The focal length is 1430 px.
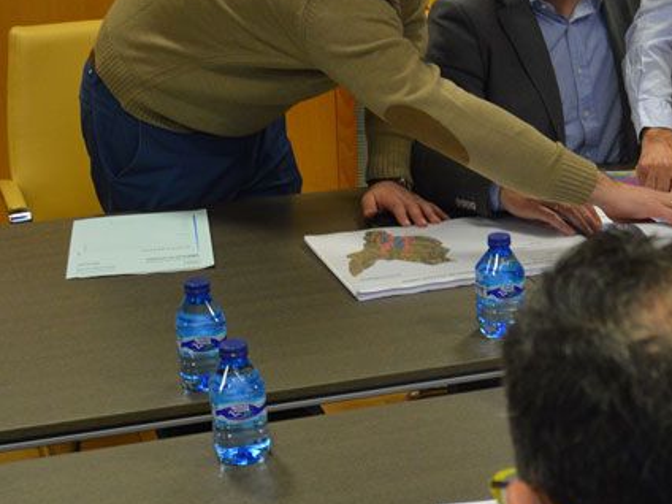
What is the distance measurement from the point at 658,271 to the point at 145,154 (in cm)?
232

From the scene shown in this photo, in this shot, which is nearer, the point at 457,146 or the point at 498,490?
the point at 498,490

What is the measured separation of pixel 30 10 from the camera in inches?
197

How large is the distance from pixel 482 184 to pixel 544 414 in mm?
1986

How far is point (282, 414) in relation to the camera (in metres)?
2.24

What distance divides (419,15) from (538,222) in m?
0.50

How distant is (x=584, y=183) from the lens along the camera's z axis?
8.74 ft

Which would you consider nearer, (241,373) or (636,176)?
(241,373)

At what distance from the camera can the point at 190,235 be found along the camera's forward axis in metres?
2.87

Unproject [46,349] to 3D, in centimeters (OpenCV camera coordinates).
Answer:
(-45, 15, 234)

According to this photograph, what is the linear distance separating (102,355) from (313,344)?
1.06 feet

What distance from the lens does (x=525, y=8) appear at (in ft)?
10.4

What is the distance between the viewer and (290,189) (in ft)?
11.1

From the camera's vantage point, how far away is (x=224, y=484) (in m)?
1.87

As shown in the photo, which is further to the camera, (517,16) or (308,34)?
(517,16)

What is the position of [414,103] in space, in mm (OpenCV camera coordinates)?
(145, -272, 2658)

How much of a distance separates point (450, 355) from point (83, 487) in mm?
621

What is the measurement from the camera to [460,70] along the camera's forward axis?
10.5ft

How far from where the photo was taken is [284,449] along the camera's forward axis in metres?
1.97

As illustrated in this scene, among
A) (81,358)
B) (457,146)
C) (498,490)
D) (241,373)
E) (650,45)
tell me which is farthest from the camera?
(650,45)

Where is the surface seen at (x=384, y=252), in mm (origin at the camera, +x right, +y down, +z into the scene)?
(92, 1, 2713)

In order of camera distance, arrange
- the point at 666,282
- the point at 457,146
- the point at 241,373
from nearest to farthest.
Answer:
the point at 666,282, the point at 241,373, the point at 457,146

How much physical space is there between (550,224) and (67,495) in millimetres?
1228
